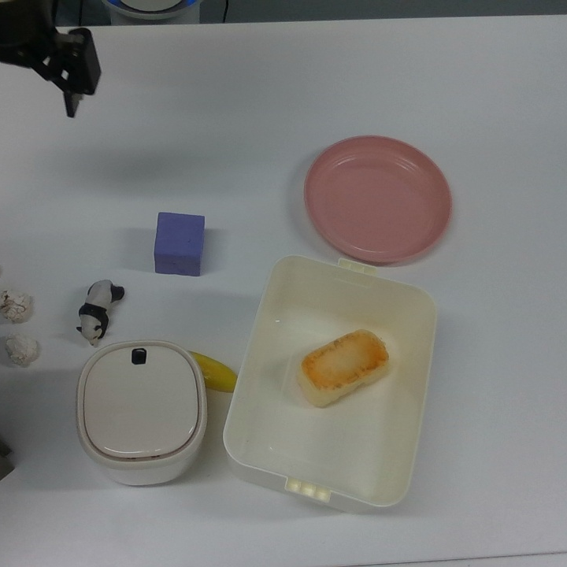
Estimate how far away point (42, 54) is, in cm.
63.7
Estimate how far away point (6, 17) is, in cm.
57.0
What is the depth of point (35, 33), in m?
0.60
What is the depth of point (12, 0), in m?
0.56
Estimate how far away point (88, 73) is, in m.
0.65
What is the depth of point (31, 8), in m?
0.58
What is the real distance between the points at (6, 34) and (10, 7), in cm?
2.9
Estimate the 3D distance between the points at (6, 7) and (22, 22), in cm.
2.1
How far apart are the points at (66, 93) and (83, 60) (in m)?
0.06
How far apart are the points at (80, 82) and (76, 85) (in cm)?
1.6
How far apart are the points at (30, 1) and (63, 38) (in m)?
0.06
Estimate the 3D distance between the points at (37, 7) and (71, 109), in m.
0.13
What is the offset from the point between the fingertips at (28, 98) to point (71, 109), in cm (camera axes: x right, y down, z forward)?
4.7, 1.5, -1.6
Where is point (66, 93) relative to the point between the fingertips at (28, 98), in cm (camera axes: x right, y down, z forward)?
4.6, 0.5, -3.8
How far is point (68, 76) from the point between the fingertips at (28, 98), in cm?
6.8
